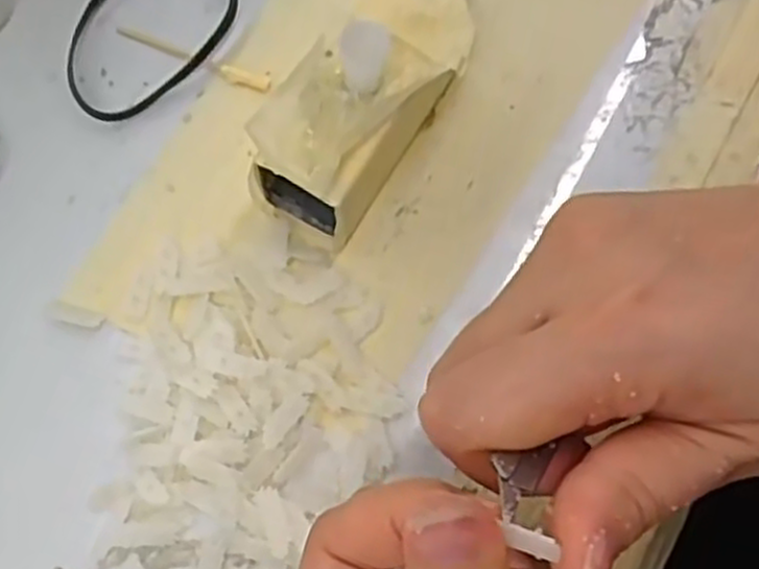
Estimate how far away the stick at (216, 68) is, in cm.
28.4
